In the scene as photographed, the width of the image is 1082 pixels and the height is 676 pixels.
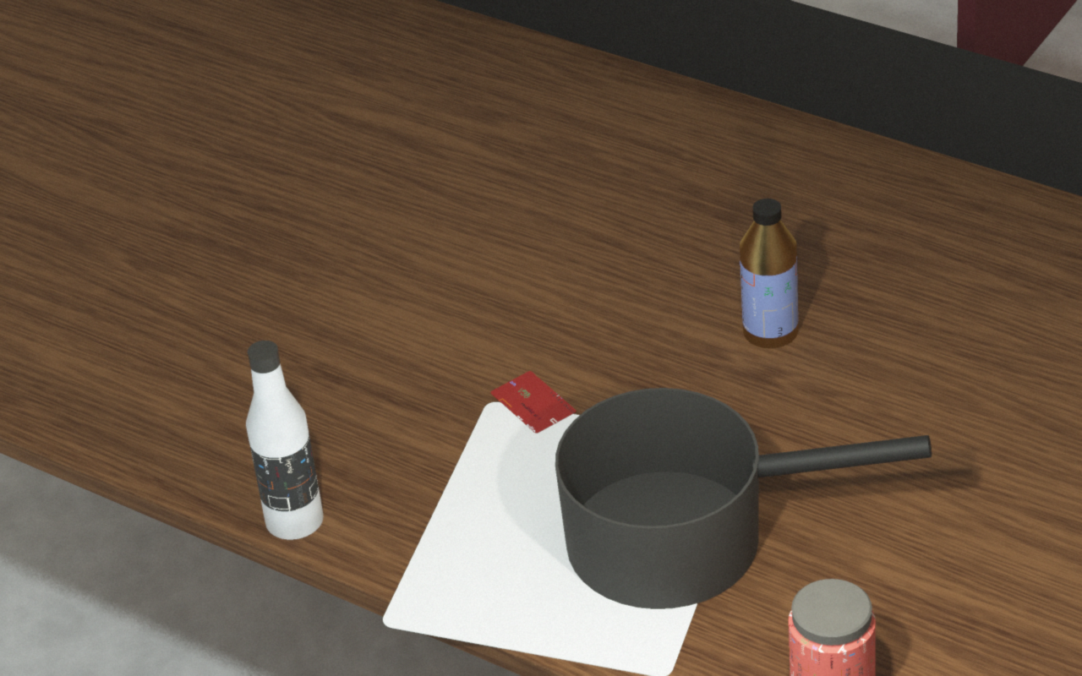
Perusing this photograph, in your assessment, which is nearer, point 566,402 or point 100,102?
point 566,402

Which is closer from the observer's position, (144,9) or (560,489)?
(560,489)

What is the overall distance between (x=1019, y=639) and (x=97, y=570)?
160.6 centimetres

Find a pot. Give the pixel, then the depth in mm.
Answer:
(676,482), 2887 mm

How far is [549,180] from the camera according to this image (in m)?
3.29

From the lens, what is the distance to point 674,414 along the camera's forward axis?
9.344 ft

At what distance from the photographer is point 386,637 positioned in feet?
12.32

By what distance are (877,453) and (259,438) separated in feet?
1.99

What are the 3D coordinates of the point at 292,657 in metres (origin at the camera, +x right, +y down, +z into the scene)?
(-0.331, 0.425, 3.739)

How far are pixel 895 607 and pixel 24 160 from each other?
1269mm

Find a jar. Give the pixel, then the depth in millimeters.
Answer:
(832,630), 2567 millimeters

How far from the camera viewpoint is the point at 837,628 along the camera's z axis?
2569mm

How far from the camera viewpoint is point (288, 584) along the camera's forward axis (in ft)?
12.61

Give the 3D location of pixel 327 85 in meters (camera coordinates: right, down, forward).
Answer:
(-0.263, -0.311, 3.473)

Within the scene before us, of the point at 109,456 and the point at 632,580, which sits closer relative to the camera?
the point at 632,580

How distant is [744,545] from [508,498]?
272 millimetres

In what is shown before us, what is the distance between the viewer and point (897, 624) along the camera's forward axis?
8.929ft

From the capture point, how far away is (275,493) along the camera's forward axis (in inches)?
111.54

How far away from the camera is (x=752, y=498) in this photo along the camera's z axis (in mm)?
2741
